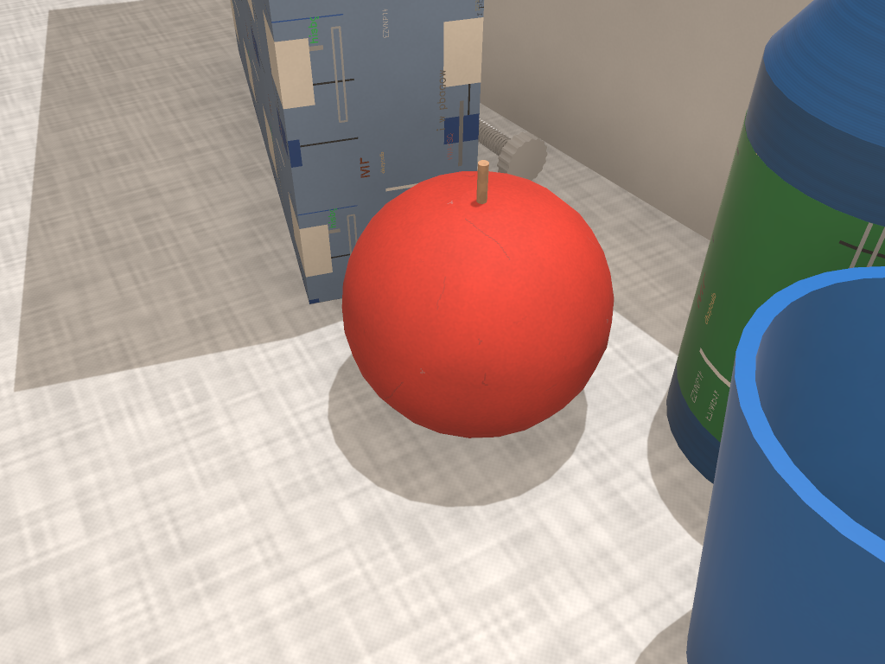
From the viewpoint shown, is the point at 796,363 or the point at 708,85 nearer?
the point at 796,363

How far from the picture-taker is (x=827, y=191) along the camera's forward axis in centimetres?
15.4

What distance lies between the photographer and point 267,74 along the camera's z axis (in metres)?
0.25

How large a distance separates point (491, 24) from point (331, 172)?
0.14 metres

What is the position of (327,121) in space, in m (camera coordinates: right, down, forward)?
(-0.031, -0.056, 0.224)

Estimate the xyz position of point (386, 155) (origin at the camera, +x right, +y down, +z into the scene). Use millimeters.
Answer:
(-16, -49, 236)

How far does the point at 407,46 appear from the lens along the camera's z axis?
21.6cm

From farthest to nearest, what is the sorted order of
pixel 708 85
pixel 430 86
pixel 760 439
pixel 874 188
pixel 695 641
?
pixel 708 85 → pixel 430 86 → pixel 695 641 → pixel 874 188 → pixel 760 439

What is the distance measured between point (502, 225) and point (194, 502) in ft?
0.34

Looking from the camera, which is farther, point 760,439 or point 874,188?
point 874,188

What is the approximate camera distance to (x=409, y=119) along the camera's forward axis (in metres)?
0.23

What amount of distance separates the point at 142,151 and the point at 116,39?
0.11m

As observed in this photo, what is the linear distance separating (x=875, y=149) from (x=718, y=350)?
64 mm

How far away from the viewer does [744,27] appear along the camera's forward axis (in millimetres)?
245

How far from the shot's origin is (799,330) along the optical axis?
0.478 ft

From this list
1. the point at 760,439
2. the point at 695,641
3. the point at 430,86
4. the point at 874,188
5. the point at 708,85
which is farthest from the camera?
the point at 708,85

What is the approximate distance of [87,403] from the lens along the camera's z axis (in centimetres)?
23.4

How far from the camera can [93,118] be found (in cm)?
34.8

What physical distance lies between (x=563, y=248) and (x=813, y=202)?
0.179 ft

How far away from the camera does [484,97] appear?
356mm

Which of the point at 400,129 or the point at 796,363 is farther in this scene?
the point at 400,129

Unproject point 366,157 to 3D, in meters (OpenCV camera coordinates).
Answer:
(-0.021, -0.048, 0.235)
